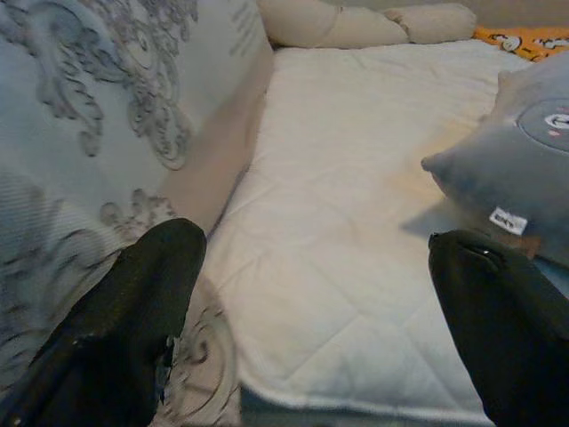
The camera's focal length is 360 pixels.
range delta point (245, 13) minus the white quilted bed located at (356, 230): 351 mm
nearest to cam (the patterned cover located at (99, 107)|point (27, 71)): point (27, 71)
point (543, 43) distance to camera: 1024 mm
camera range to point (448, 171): 330 mm
